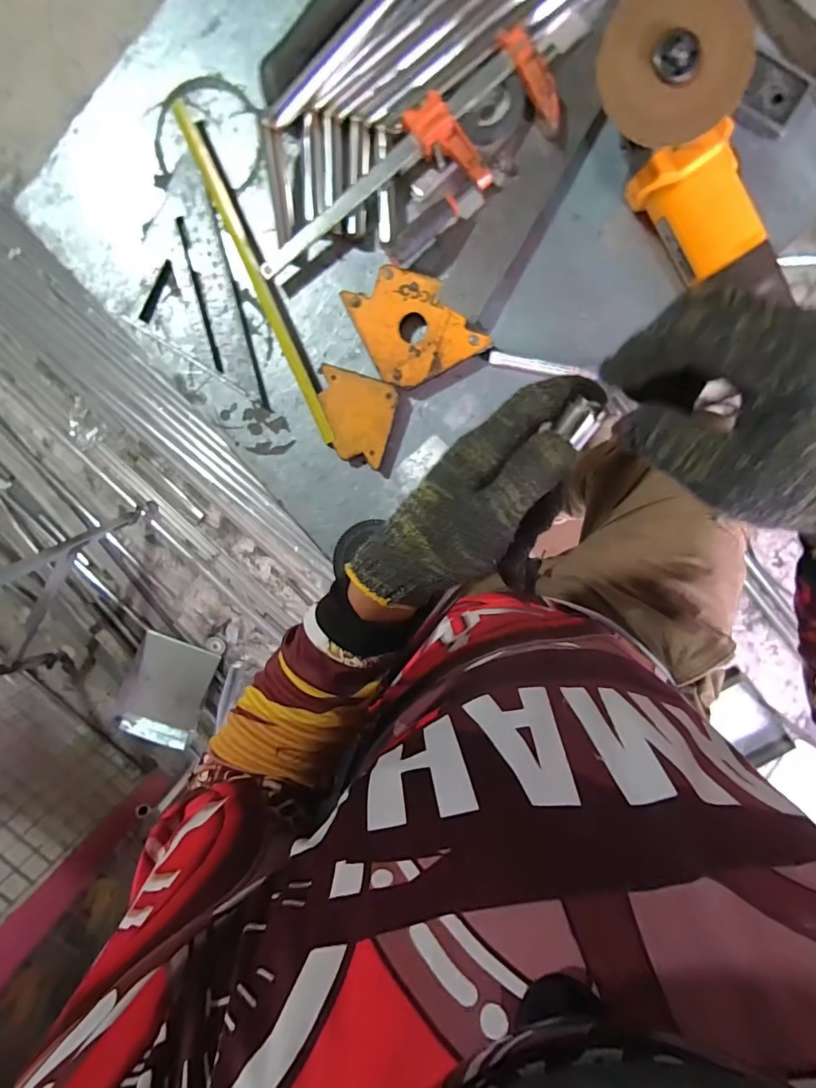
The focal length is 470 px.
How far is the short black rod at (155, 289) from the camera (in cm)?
49.5
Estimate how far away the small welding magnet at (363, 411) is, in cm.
47.9
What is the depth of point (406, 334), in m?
0.451
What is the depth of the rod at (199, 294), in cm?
48.8
